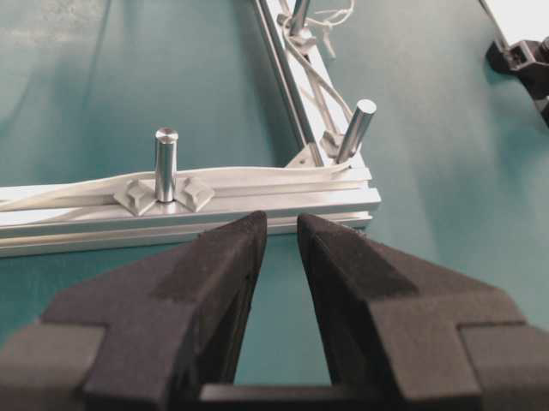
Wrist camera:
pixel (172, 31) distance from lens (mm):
489
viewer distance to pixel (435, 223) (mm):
401
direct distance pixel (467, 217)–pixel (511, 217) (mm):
38
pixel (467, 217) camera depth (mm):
410
